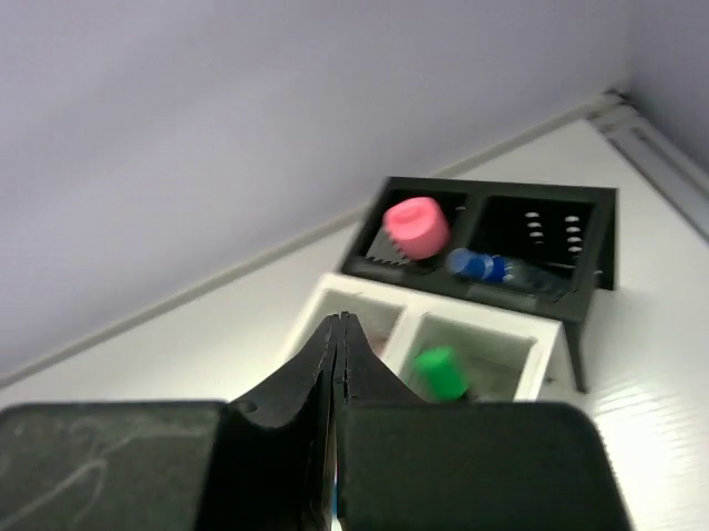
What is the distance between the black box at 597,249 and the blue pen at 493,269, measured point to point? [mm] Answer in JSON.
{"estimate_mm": 66}
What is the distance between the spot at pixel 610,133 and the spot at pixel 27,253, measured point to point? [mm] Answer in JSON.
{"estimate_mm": 740}
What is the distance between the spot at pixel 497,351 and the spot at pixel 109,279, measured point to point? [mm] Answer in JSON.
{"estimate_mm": 563}
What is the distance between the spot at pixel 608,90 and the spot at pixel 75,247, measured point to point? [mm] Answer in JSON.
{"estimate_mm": 711}
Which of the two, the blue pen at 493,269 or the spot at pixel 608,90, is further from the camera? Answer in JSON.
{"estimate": "spot at pixel 608,90"}
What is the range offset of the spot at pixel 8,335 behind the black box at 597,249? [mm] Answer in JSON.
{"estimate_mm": 399}
